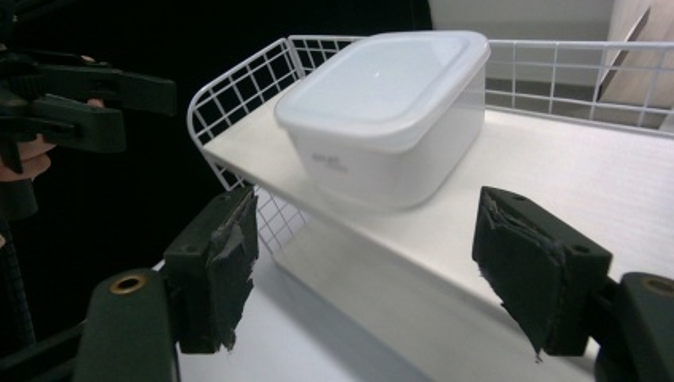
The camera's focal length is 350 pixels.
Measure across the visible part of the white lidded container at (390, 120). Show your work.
Physical size ≈ 14.1 cm
Opposite edges: (312, 177), (490, 47)
Apparent size = √((490 - 312)² + (177 - 47)²) = 220 px
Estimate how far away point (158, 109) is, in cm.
25.0
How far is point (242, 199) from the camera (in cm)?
9.4
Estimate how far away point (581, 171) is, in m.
0.203
